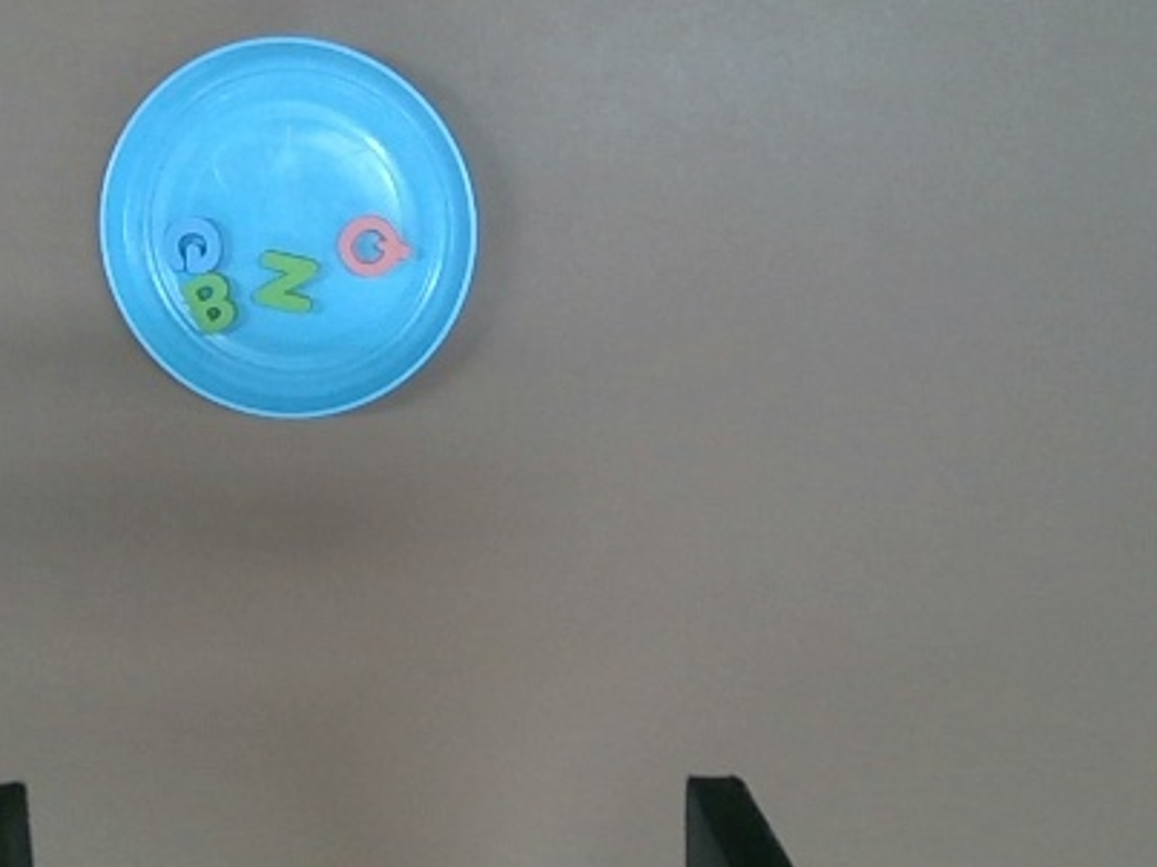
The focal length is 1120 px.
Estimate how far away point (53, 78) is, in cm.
59.5
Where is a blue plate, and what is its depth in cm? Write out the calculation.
Location: (288, 205)
Endpoints: (288, 38), (288, 414)
Apparent size = 414 - 38 = 376 px
Physical size ≈ 19.6 cm
Distance = focal length × physical size / apparent size = 1120 × 19.6 / 376 = 58.4 cm
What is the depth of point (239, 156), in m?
0.594
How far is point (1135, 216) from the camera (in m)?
0.580
